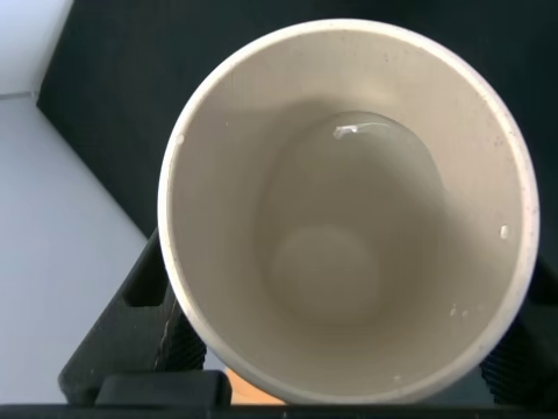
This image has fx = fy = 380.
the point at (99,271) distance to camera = 15.8 in.
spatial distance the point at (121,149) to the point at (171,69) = 4.6 in.
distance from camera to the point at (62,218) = 16.0 in.
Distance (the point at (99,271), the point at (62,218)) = 2.7 in.
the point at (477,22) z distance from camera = 8.4 in.
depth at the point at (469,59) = 8.8 in.
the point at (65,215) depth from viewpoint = 16.1 in.
